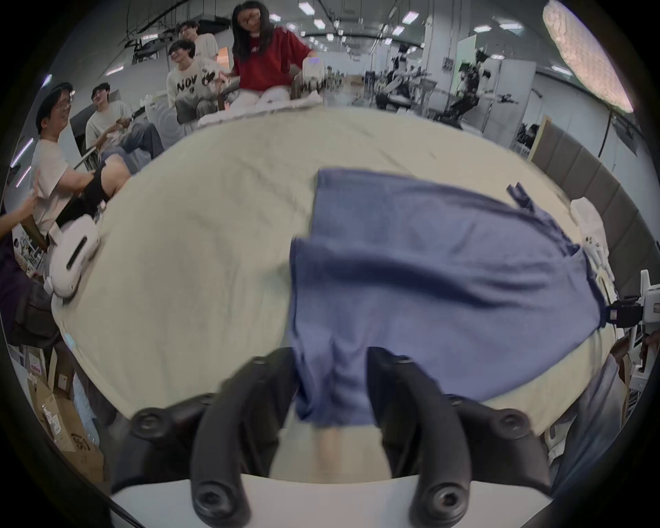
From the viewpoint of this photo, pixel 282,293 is 17.2 cm away.
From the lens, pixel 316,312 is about 15.7 cm away.
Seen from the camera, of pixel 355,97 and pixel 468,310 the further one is pixel 355,97.
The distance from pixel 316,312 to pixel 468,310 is 14.7 cm.
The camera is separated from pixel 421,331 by 14.8 cm.
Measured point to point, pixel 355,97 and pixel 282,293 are 573.0 cm apart.
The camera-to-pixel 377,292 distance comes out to 16.8 cm.
